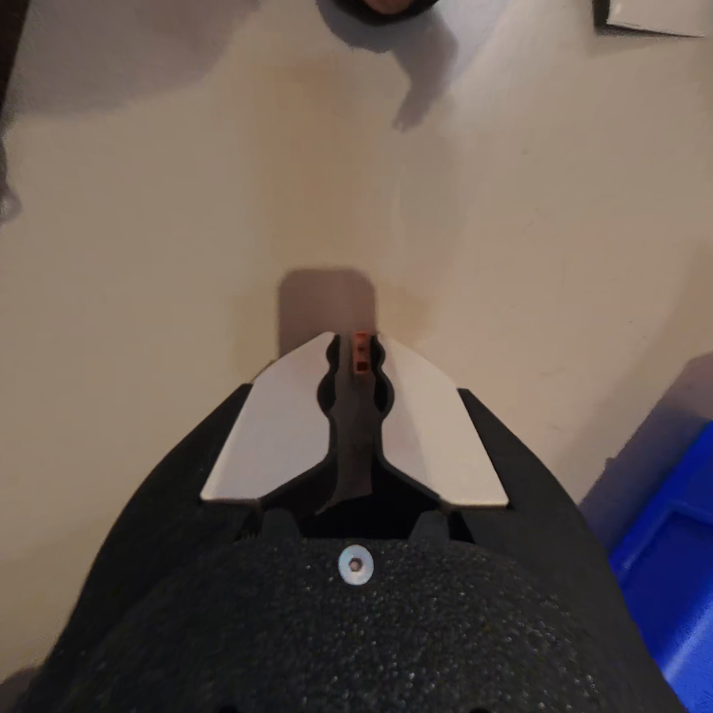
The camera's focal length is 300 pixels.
(1) Which is nearer to the camera, would you say: the spot at [704, 470] or the spot at [45, 238]?
Solution: The spot at [704, 470].
(2) Identify the one closer to the camera: the spot at [273, 245] or the spot at [422, 466].
Solution: The spot at [422, 466].
(3) What distance separates the spot at [588, 433] from the camera, in mm?
Solution: 148 mm.
(4) Compute the depth of the spot at [652, 150] in camera coordinates. Answer in mm.
Solution: 157 mm.
(5) what is distance of the spot at [256, 132] to the camera
Answer in mm.
Solution: 153 mm.
